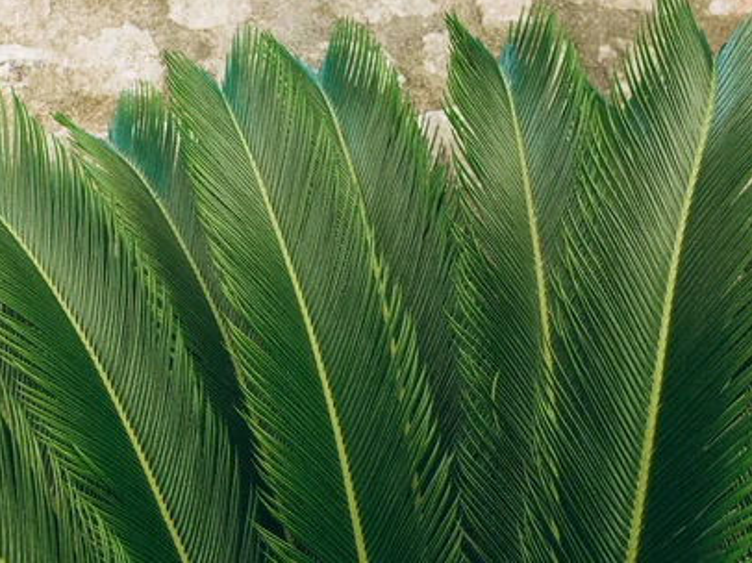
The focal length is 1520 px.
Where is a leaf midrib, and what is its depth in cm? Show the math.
Location: (664, 339)
Edge pixels: (626, 562), (712, 73)
Apparent size = √((712 − 626)² + (562 − 73)²) = 497 px
Physical size ≈ 51.1 cm
Depth = focal length × physical size ÷ apparent size = 1520 × 51.1 ÷ 497 = 156.3 cm
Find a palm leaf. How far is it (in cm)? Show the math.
Location: (512, 269)
Edge pixels: (504, 558), (526, 13)
Apparent size = √((526 − 504)² + (558 − 13)²) = 545 px
Physical size ≈ 63.8 cm
Depth = focal length × physical size ÷ apparent size = 1520 × 63.8 ÷ 545 = 177.9 cm
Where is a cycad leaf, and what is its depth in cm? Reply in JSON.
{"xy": [626, 280], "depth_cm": 162.4}
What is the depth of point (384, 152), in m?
1.864
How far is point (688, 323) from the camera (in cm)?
158.6
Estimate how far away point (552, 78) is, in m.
1.905
